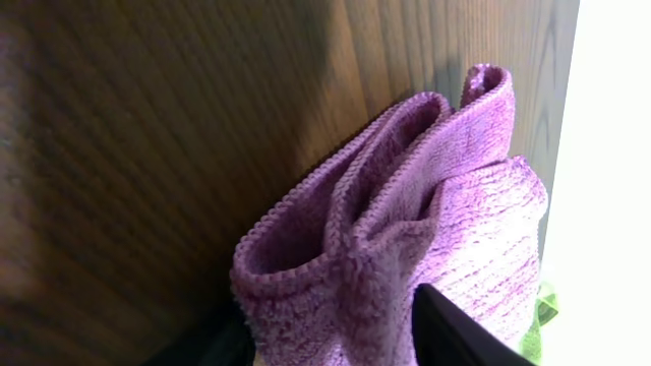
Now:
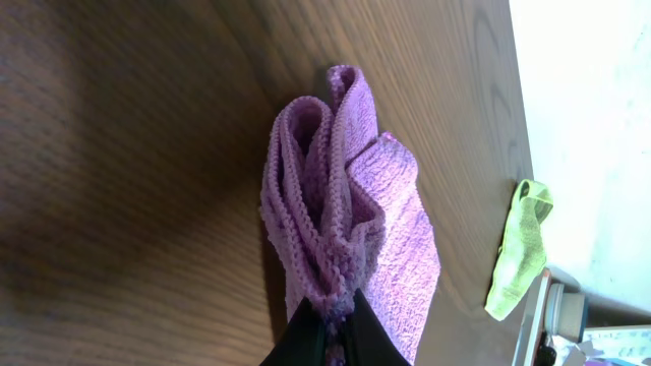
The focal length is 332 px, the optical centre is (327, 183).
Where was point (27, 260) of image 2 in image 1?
[80, 348]
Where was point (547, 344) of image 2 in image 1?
out of view
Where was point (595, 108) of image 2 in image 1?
[620, 226]
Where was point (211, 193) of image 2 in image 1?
hidden
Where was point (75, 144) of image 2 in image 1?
[182, 204]
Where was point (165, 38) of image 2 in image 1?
[307, 94]
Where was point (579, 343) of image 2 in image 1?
out of view
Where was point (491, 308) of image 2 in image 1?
out of view
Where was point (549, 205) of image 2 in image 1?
[554, 311]
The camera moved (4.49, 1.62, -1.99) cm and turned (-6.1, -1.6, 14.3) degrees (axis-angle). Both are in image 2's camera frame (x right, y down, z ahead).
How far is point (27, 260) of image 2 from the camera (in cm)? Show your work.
Match in image 1: (80, 348)
Lens distortion: small
Without the rotation = (80, 348) rotated by (6.1, 1.6, -14.3) degrees = (147, 354)
Parallax in x = 147 - 27 = 120 px
Pixels from centre = 147 - 327 = -180 px
Depth = (focal length * move right - pixels from centre * move ahead) / parallax = (332 * 4.49 - (-180) * (-1.99)) / 120 = (1490.68 - 358.2) / 120 = 1132.48 / 120 = 9.4 cm
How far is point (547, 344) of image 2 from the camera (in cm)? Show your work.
Match in image 1: out of view, so can't triangulate
Depth: about 116.0 cm
